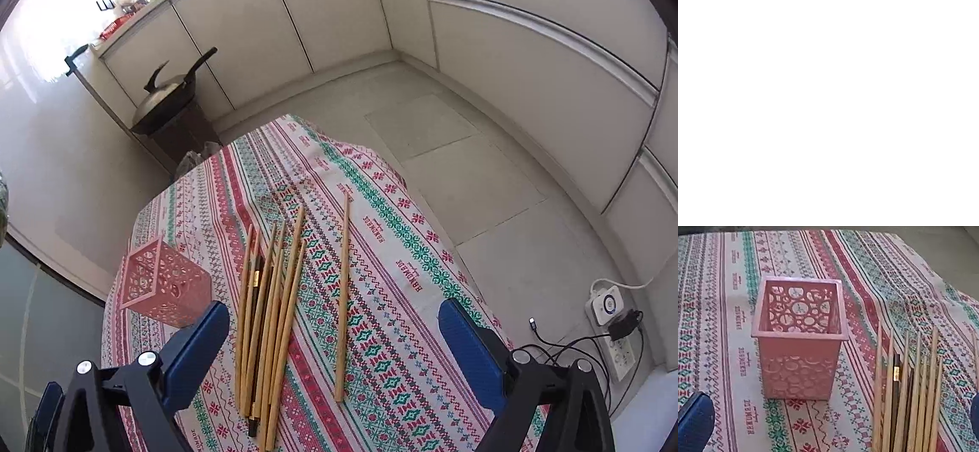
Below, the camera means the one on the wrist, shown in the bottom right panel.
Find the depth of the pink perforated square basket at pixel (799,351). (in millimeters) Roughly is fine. 258mm
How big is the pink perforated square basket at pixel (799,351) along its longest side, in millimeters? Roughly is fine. 118mm
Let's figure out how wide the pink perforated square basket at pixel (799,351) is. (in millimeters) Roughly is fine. 73mm
